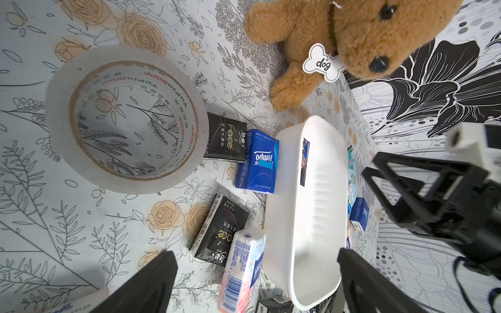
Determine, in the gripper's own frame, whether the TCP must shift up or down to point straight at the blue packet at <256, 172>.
To aim directly at the blue packet at <256, 172>, the end effector must shift, in its own frame, down.
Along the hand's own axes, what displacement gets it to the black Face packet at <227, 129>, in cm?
It's 3.0 cm to the left, 2.4 cm up and 13.0 cm forward.
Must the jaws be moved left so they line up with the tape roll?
Yes
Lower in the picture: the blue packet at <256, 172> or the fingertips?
The fingertips are lower in the picture.
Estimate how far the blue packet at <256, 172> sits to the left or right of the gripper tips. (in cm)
My estimate is 0.4 cm to the right.
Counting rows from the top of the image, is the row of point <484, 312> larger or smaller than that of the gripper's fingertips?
The row number is larger for point <484, 312>.
